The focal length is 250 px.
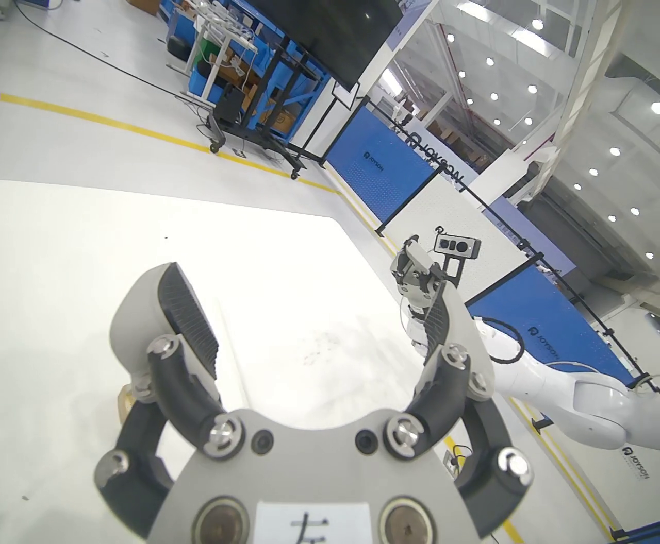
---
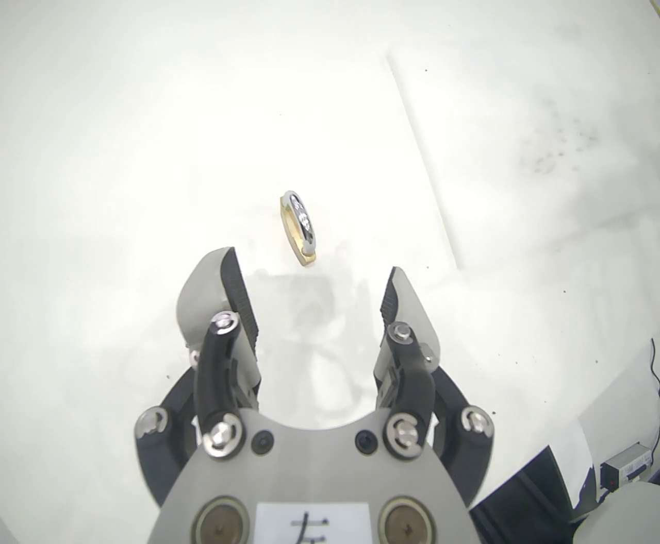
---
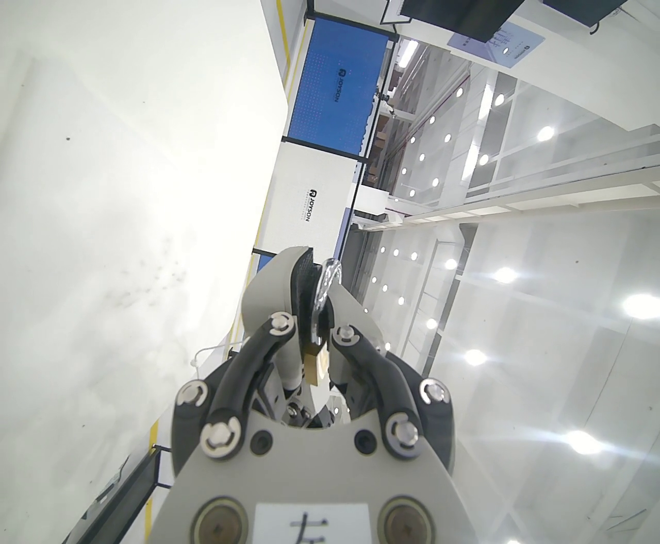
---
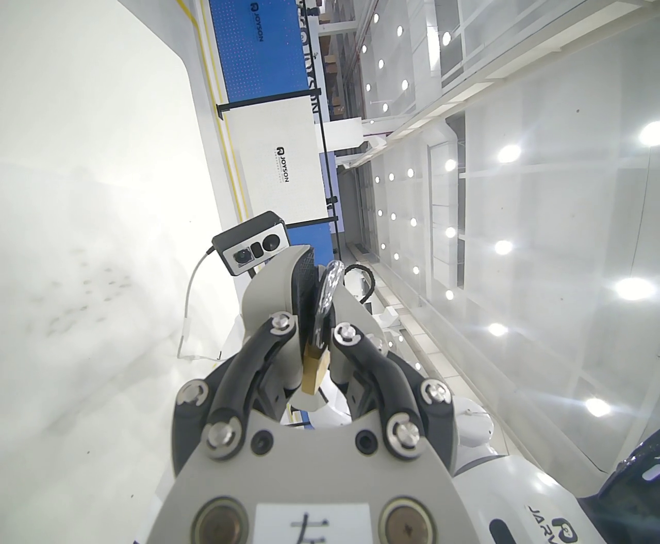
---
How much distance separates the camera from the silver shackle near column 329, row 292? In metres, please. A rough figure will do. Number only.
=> 0.1
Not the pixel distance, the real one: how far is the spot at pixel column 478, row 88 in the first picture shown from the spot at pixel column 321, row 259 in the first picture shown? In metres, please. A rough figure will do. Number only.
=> 6.6
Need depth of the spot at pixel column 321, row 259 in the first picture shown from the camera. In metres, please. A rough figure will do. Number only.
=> 0.6
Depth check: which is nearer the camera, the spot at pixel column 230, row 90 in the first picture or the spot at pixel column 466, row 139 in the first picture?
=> spot at pixel column 230, row 90 in the first picture
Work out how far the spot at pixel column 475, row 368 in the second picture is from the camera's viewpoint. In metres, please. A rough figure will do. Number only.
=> 0.2
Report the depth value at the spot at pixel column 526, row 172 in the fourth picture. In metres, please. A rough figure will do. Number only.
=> 3.5
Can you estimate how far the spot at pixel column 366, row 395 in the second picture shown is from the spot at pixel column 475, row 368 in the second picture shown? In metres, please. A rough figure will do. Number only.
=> 0.1
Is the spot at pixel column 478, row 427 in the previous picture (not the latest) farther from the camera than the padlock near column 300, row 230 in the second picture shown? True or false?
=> true
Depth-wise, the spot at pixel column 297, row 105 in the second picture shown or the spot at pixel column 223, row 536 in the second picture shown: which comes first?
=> spot at pixel column 223, row 536 in the second picture shown
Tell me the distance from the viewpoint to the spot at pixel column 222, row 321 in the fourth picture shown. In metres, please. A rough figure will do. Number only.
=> 0.5
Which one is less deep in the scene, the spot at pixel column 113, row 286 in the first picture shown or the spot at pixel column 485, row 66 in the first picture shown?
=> spot at pixel column 113, row 286 in the first picture shown
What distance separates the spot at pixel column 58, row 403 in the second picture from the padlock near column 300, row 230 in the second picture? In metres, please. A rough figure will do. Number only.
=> 0.2
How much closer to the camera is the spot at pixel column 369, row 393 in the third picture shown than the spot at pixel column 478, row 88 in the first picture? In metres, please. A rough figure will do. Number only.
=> 4.8
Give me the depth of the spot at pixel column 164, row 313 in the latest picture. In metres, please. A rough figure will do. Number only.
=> 0.3
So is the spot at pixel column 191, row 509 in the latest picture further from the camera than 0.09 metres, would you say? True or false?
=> false
